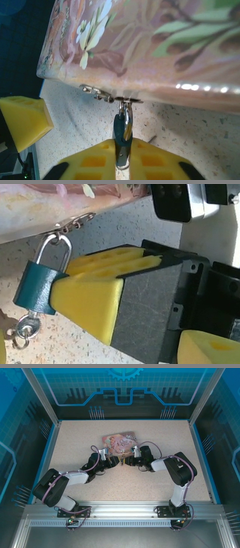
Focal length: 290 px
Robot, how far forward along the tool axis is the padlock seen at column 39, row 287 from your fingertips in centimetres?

It's 5.6 centimetres.

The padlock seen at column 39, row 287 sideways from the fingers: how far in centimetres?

That's 2.8 centimetres to the left.

